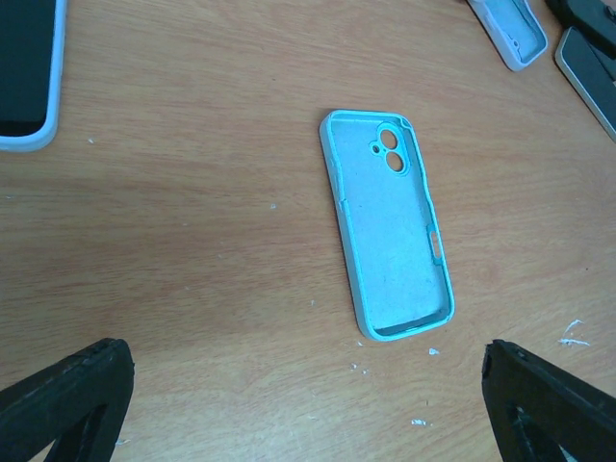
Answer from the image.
**Question:** If this photo were printed across a two-page spread, which page would the phone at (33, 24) be on, right or left? Answer in JSON.
**Answer:** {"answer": "left"}

**Question:** Which way does the phone travel if it's shoved inward, toward the photo's middle, right or left? Answer in JSON.
**Answer:** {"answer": "right"}

